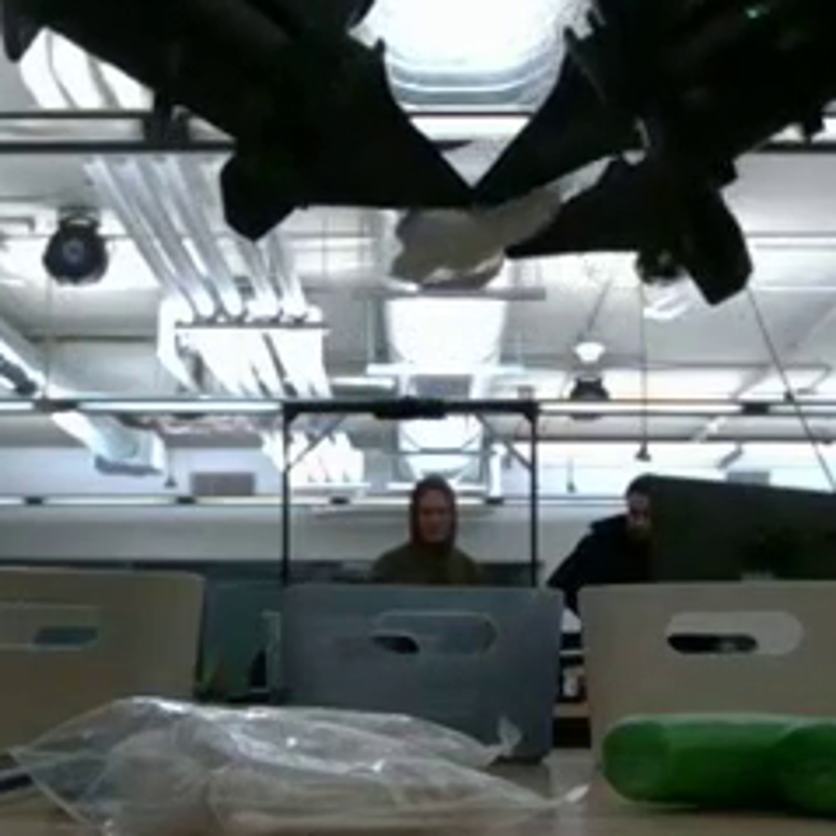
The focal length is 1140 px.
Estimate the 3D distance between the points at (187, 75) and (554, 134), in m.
0.161
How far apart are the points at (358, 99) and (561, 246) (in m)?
0.112
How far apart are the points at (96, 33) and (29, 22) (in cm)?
3.2
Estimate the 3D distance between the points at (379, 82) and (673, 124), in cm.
13.0
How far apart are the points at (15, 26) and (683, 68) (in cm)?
28.3
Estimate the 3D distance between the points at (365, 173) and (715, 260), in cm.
16.8
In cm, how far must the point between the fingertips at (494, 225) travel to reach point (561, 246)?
3.2
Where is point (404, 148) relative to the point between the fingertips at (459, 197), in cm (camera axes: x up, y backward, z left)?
1.5, 2.1, 2.6
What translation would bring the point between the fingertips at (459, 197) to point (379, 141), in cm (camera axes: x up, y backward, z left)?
1.8, 2.3, 3.7
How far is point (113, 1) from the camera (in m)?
0.481
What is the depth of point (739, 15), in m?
0.475
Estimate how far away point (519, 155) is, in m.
0.498
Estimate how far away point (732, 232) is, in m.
0.532
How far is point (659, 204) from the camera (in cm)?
52.3
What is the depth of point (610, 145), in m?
0.475
